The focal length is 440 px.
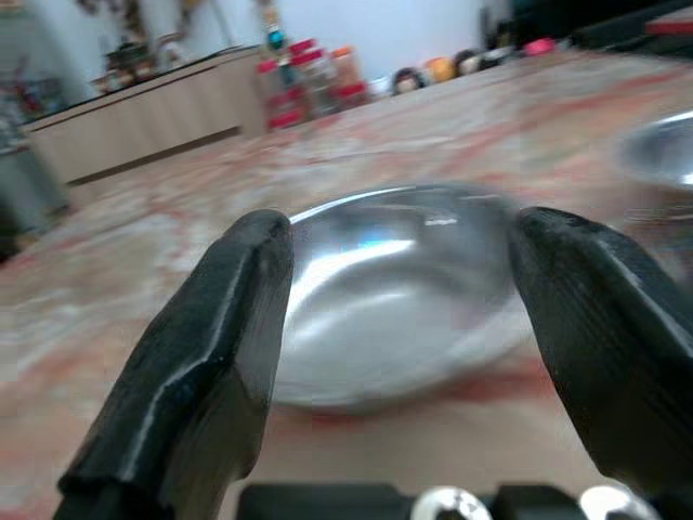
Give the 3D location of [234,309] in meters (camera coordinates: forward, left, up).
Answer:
(0.060, 0.015, -0.008)

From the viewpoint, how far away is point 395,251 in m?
0.258

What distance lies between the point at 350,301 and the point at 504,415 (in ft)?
0.370

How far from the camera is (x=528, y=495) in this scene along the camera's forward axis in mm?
50

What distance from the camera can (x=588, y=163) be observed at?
0.333 meters

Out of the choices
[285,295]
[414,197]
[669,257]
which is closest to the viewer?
[285,295]

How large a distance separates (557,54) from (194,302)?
2.886ft

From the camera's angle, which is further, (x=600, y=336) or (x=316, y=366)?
(x=316, y=366)

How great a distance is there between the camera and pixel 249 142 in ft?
2.736

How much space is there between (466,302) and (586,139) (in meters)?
0.253

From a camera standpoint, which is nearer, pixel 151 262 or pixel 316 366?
pixel 316 366

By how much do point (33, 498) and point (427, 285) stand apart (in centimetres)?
21.6

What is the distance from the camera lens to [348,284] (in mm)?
261

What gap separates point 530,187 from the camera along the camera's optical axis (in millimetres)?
323

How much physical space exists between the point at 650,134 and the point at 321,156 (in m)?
0.425

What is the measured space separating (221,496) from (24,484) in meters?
0.213

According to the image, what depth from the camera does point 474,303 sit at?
21.4 centimetres

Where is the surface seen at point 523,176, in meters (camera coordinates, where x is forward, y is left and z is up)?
(0.348, -0.144, 0.063)

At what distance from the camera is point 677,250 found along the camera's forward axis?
8.00 inches

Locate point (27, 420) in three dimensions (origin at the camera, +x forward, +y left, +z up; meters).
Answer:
(0.252, 0.187, -0.099)

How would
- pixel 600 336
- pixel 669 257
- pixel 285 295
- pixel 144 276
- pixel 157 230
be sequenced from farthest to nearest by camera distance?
pixel 157 230 > pixel 144 276 > pixel 669 257 > pixel 285 295 > pixel 600 336

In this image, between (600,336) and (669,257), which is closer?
(600,336)

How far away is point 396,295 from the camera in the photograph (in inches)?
9.59
